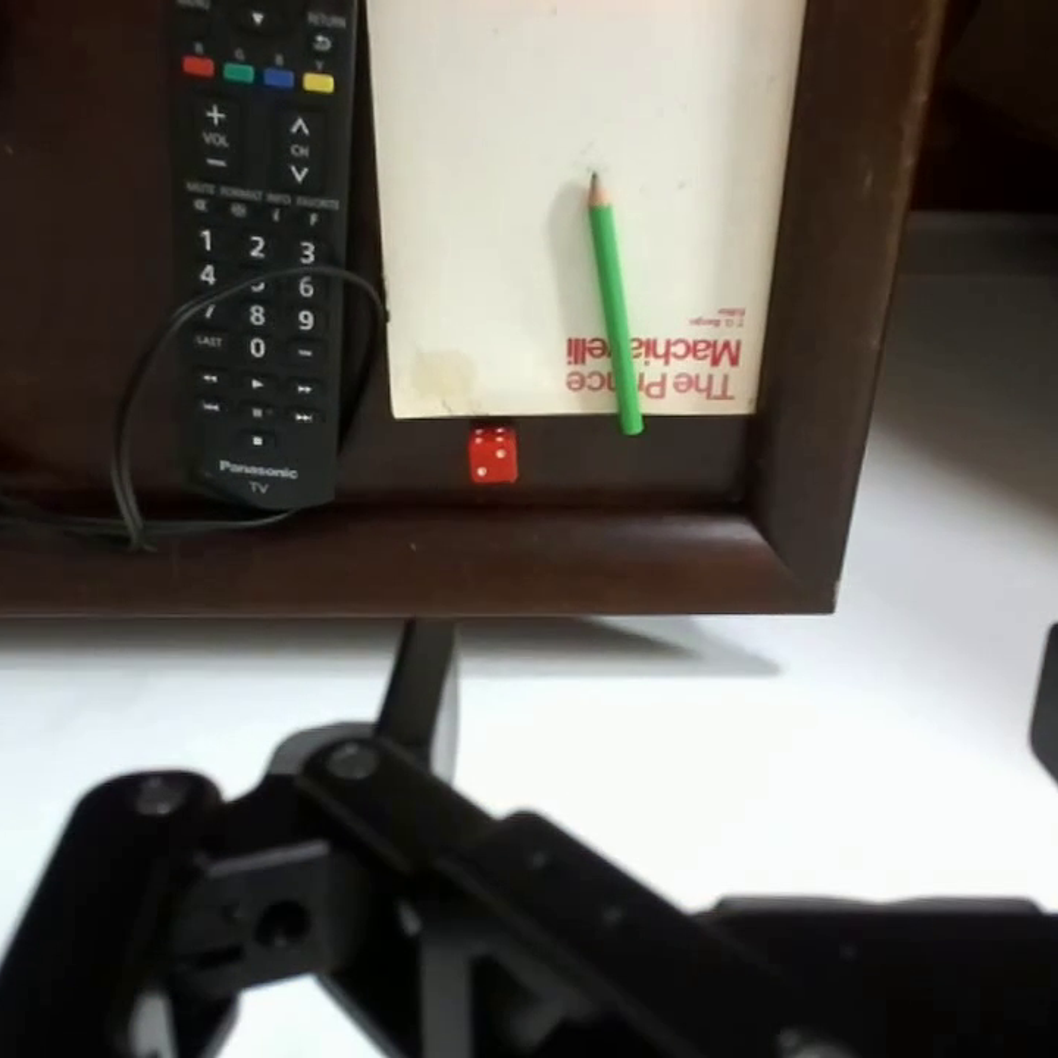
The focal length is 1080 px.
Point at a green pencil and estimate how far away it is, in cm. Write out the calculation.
Position in the image: (616, 300)
Edge pixels: (594, 174), (633, 435)
Size in pixels = sqrt((633 - 594)**2 + (435 - 174)**2) = 264 px
Actual size ~ 8.6 cm
Distance = focal length * actual size / size in pixels = 1080 * 8.6 / 264 = 35.2 cm
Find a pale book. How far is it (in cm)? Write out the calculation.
Position in the image: (576, 178)
Edge pixels: (381, 216), (776, 216)
Size in pixels = 776 - 381 = 395 px
Actual size ~ 12.4 cm
Distance = focal length * actual size / size in pixels = 1080 * 12.4 / 395 = 33.9 cm
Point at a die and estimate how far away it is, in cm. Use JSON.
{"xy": [494, 454], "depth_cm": 37.3}
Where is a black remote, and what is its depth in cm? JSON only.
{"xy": [263, 293], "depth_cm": 32.5}
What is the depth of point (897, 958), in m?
0.089
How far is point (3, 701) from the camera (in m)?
0.397
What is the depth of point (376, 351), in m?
0.359
